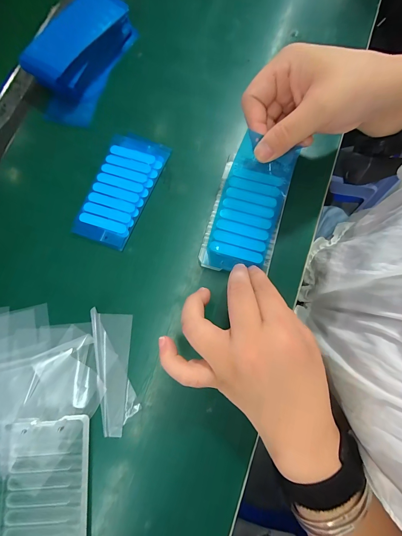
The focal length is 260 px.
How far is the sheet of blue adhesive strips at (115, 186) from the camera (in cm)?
27.8
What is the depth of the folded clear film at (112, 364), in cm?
23.5
